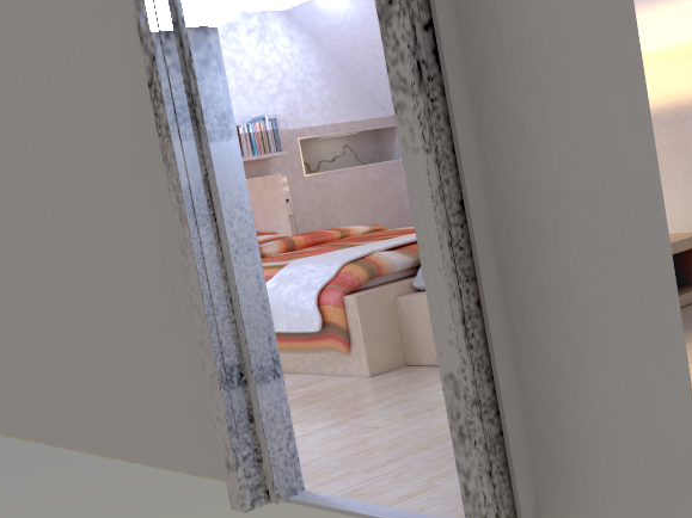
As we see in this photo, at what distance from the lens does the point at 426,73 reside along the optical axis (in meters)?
2.17

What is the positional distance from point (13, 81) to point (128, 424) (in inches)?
52.9

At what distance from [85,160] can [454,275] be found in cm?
187

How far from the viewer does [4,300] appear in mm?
4487

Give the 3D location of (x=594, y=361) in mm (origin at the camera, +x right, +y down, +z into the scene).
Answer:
(487, 200, 2063)

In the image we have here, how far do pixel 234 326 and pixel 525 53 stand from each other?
1.22m

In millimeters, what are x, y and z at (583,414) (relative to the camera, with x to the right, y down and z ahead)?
(477, 313, 2108)

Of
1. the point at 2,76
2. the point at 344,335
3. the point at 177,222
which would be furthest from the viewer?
the point at 344,335

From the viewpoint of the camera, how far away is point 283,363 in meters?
5.02

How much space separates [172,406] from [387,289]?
4.59 feet

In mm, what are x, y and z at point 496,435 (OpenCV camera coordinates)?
(320, 374, 2235)

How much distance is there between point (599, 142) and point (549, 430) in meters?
0.62

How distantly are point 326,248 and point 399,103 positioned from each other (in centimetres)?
359

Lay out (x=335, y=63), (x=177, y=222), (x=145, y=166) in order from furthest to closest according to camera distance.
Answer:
(x=335, y=63) > (x=145, y=166) > (x=177, y=222)

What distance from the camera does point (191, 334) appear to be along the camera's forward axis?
10.8ft

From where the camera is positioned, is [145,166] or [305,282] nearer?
[145,166]

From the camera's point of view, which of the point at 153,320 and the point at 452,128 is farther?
the point at 153,320

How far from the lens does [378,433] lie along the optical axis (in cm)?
349

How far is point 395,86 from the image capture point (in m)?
2.11

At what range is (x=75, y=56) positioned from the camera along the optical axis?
140 inches

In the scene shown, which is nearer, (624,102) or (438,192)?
(624,102)

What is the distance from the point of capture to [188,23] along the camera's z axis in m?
2.83

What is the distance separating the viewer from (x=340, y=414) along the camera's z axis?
3.89m
